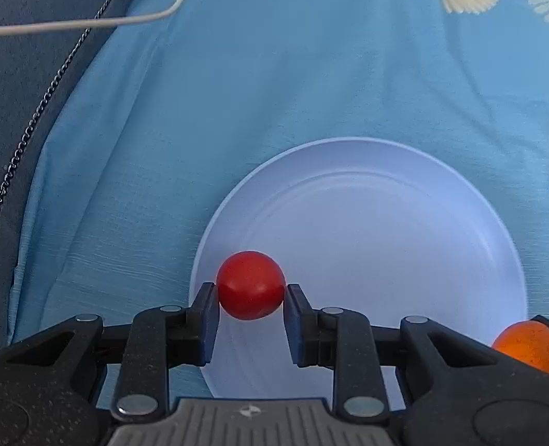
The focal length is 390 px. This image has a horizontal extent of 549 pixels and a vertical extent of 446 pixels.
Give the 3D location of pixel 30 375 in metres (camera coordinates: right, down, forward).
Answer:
(-0.048, 0.032, 0.062)

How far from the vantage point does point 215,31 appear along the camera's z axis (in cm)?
30.2

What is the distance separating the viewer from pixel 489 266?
0.22 m

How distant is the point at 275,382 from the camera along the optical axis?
0.19 m

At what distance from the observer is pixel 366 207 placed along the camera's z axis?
233 mm

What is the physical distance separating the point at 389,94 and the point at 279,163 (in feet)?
0.39

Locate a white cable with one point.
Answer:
(57,24)

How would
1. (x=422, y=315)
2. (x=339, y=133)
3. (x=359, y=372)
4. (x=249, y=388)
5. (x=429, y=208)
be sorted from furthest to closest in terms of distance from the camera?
1. (x=339, y=133)
2. (x=429, y=208)
3. (x=422, y=315)
4. (x=249, y=388)
5. (x=359, y=372)

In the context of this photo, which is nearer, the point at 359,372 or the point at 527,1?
the point at 359,372

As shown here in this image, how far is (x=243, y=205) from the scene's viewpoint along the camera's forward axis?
0.710 feet

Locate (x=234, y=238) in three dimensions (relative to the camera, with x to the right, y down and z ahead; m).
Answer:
(-0.022, 0.009, 0.214)

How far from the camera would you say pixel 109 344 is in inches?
3.52

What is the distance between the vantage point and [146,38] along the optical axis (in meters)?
0.29

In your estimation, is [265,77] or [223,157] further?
[265,77]

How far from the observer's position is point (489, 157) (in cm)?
26.5

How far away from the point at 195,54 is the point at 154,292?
195 mm

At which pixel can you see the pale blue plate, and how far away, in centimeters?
(394, 216), 23.2 centimeters

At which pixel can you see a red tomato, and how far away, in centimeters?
(250, 284), 13.9 centimeters

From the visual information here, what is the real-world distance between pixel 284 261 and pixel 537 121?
0.882ft

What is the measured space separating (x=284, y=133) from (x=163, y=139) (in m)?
0.08
